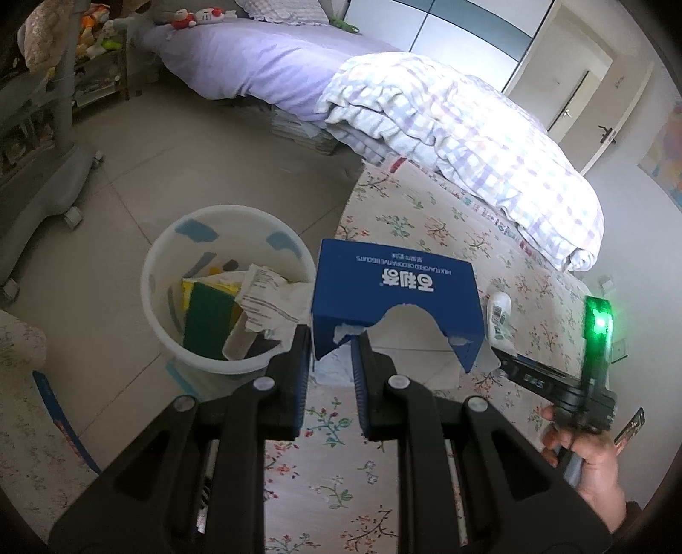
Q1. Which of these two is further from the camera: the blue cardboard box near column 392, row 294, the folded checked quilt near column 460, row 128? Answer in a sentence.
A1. Of the blue cardboard box near column 392, row 294 and the folded checked quilt near column 460, row 128, the more remote from the camera is the folded checked quilt.

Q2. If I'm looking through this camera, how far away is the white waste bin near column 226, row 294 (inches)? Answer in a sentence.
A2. The z-distance from the camera to the white waste bin near column 226, row 294 is 10.4 in.

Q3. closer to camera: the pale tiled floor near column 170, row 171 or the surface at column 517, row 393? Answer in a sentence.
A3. Measured from the camera, the closer of the pale tiled floor near column 170, row 171 and the surface at column 517, row 393 is the surface at column 517, row 393.

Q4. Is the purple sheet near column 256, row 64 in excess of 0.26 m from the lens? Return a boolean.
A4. true

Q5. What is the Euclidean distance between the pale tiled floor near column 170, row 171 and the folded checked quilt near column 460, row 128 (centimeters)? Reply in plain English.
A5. Straight-line distance, the pale tiled floor near column 170, row 171 to the folded checked quilt near column 460, row 128: 81.4 cm.

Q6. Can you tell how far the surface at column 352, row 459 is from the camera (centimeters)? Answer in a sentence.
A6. The surface at column 352, row 459 is at a depth of 17.7 cm.

